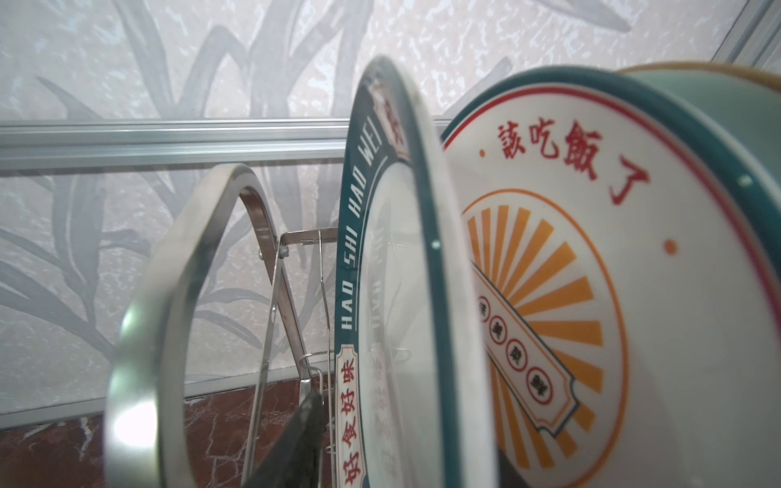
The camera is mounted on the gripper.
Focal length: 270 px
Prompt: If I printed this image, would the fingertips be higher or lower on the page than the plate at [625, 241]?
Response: Lower

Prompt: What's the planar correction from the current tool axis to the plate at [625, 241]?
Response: 67 mm to the right, 55 mm up

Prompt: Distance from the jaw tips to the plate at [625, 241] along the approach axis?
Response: 7 mm

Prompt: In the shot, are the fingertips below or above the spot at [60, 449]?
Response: Above

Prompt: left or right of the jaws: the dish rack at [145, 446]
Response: Left

